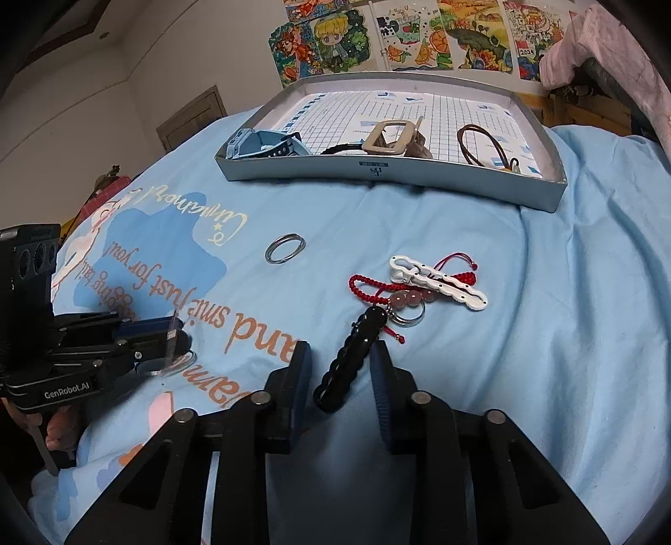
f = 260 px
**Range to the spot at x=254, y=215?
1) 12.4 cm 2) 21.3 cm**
2

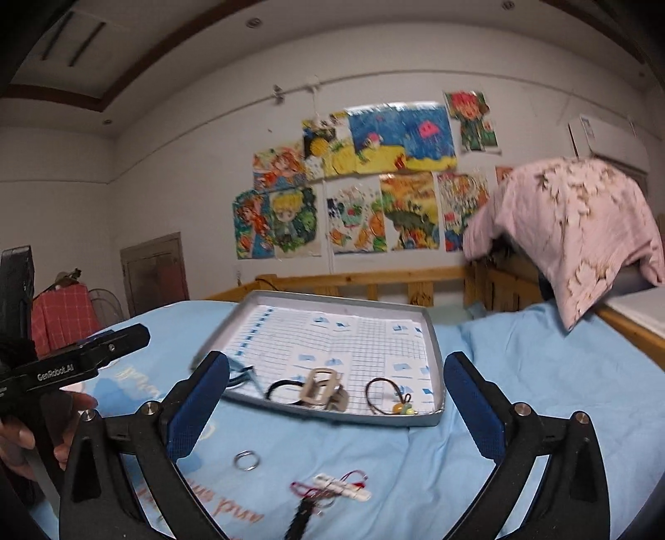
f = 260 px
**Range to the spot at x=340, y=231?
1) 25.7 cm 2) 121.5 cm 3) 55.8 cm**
2

